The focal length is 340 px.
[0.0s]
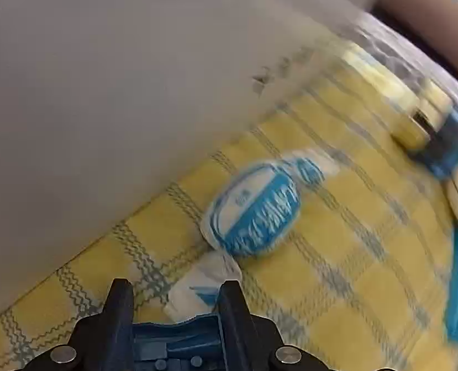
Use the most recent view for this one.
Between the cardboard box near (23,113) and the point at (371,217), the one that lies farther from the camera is the point at (371,217).
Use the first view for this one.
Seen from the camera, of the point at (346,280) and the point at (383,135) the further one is the point at (383,135).
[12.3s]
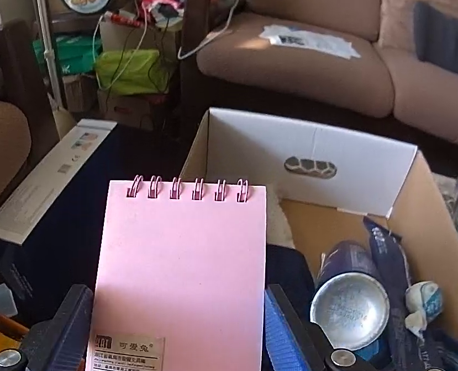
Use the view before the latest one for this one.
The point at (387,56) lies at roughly two hundred twenty-seven millimetres from the camera.
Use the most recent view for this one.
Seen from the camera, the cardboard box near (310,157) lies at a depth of three hundred seventy-eight millimetres.
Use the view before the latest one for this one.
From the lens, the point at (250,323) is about eighty-eight millimetres away.
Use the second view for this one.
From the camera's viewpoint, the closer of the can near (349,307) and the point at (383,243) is the can near (349,307).
